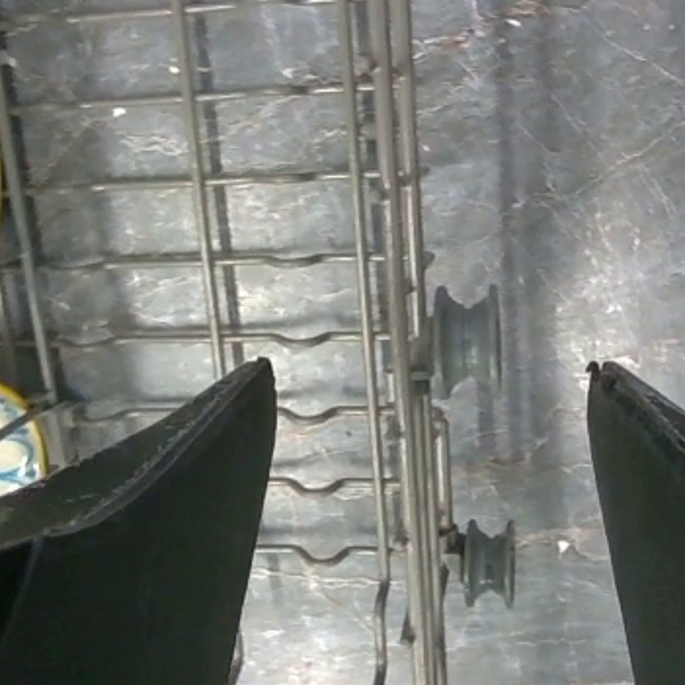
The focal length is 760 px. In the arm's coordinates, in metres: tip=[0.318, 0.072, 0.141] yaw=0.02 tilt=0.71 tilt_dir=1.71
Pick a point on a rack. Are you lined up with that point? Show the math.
Rack: pixel (420, 350)
Where the gripper would land if lowered vertically: (446, 342)
Error right in the image ≈ -0.007 m
Error up in the image ≈ -0.003 m
Image right, in the arm's axes = (cos(yaw), sin(yaw)) = (cos(0.02), sin(0.02)) = (1.000, 0.020)
Image up, in the arm's axes = (-sin(yaw), cos(yaw)) = (-0.020, 1.000)
Move = error right × image right + error up × image up = -0.007 × (1.000, 0.020) + (-0.003) × (-0.020, 1.000) = (-0.007, -0.003) m
New position = tip + move = (0.318, 0.072) + (-0.007, -0.003) = (0.311, 0.069) m
Length of the move = √((-0.007)² + (-0.003)²) = 0.008 m
Lined up (within 0.02 m)? 0.008 < 0.02, so yes
